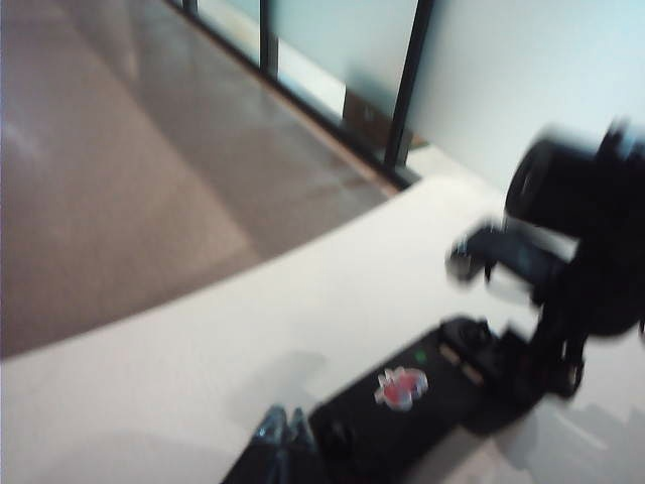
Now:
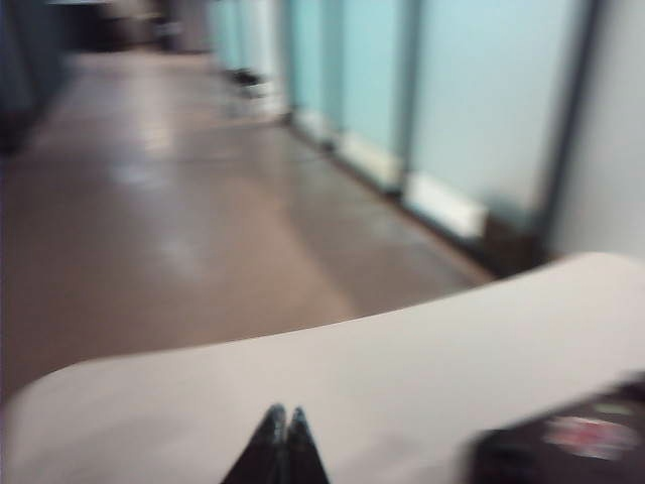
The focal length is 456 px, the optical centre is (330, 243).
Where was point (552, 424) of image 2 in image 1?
[374, 382]
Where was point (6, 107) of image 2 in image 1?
out of view
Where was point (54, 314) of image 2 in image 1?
out of view
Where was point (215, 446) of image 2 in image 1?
[78, 456]
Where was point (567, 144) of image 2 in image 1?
[427, 25]
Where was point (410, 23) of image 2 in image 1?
out of view
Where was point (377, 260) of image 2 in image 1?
[247, 145]
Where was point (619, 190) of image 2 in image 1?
[469, 75]
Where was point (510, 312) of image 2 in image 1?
[354, 257]
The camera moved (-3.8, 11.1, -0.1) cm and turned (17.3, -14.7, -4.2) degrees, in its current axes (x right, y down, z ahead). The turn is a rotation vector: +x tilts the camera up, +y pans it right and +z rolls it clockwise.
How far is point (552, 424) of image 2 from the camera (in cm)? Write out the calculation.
In image 1: (374, 382)
Lens distortion: small
With the camera's turn undone = (374, 382) rotated by (-17.3, 14.7, 4.2) degrees = (498, 579)
Parallax in y = 579 − 424 = 155 px
Pixels from centre = 579 − 243 = 336 px
Depth = (focal length × move down − pixels from centre × move ahead) / parallax = (456 × 11.1 − 336 × (-0.1)) / 155 = (5061.6 − (-33.6)) / 155 = 5095.2 / 155 = 32.9 cm
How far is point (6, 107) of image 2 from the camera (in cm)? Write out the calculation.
In image 1: out of view, so can't triangulate
Estimated depth ≈ 305.3 cm
